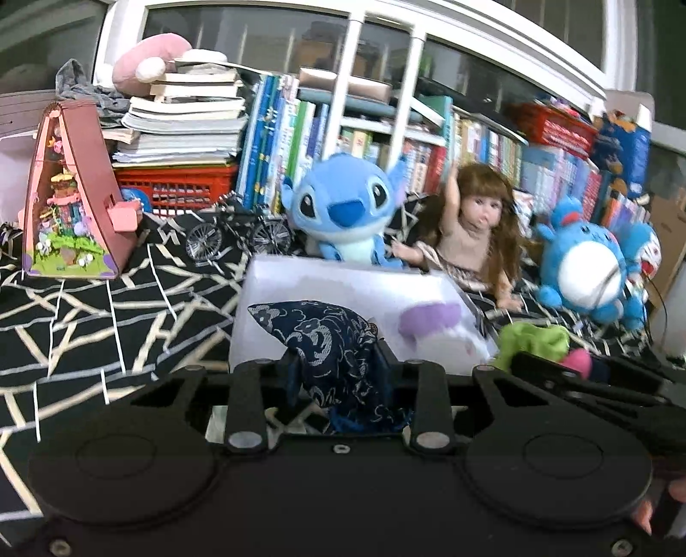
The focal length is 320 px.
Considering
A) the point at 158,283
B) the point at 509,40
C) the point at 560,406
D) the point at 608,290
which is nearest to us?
the point at 560,406

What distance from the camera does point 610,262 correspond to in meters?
0.454

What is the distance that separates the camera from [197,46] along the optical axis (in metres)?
0.603

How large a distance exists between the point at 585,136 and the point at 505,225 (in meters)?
0.437

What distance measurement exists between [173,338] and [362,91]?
0.480 meters

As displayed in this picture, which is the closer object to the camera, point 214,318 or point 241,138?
point 214,318

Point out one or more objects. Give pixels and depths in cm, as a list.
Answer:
- white box (274,282): 43.1 cm
- doll (476,231): 50.0 cm
- black patterned cloth (107,317): 28.8 cm
- navy blue patterned cloth pouch (317,334): 13.7 cm
- toy bicycle (236,236): 47.9 cm
- pink toy house (72,201): 30.7 cm

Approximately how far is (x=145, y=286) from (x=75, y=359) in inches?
6.05

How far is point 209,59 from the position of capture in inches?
16.17

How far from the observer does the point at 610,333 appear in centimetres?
46.4

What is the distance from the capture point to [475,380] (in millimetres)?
87

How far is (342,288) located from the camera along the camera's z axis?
0.447 metres

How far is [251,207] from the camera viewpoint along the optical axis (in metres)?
0.510

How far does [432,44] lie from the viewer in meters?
0.663

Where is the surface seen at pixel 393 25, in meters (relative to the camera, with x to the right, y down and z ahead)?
(0.124, -0.580, 0.588)

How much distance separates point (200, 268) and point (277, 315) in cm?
33.8

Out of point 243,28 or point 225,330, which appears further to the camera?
point 243,28

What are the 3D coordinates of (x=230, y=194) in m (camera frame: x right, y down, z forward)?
(-0.170, -0.116, 0.462)
